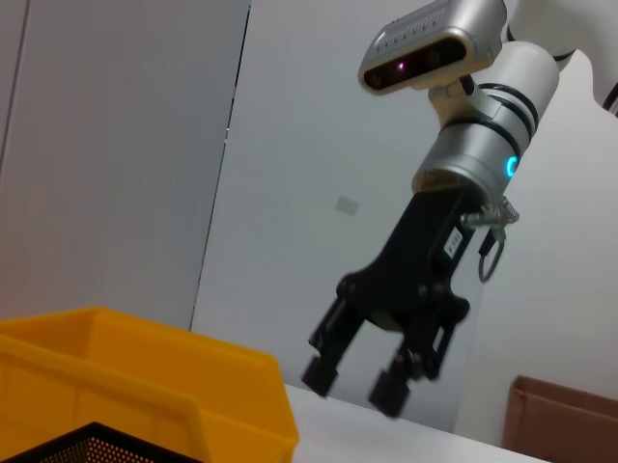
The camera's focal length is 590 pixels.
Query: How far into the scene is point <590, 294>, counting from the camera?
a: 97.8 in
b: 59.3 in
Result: a: 97.8 in
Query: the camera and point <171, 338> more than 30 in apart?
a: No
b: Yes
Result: a: No
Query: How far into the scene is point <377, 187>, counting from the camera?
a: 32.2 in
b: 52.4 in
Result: a: 32.2 in
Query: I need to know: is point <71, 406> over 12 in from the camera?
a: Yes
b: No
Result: a: Yes
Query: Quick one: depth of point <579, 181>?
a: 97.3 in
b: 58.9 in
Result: a: 97.3 in
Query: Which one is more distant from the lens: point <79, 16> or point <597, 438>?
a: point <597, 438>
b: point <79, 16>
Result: a: point <597, 438>
